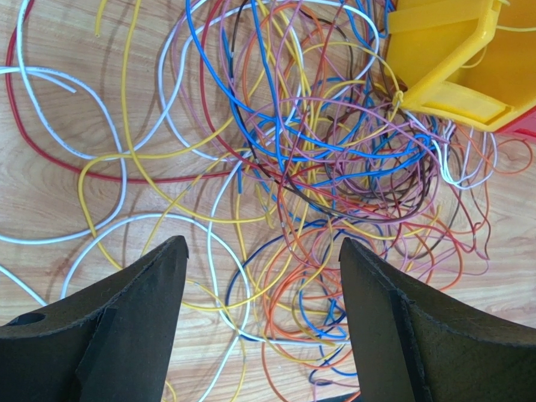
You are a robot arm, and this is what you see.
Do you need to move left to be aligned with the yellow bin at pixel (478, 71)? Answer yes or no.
No
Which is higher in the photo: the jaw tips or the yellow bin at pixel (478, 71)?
The yellow bin at pixel (478, 71)
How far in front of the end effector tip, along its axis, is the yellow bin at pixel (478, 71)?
20.2 centimeters
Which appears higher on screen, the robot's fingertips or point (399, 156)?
Point (399, 156)
